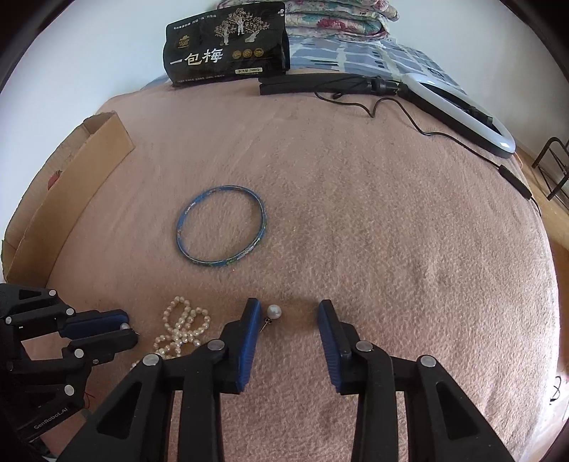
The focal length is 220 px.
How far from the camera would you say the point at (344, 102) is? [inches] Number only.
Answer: 9.3
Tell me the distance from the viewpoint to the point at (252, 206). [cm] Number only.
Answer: 16.1
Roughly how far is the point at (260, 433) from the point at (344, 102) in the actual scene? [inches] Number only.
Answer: 13.6
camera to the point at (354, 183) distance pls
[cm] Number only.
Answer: 16.6
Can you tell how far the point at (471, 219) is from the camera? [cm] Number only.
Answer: 14.6
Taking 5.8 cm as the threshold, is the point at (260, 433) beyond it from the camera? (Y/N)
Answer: Y
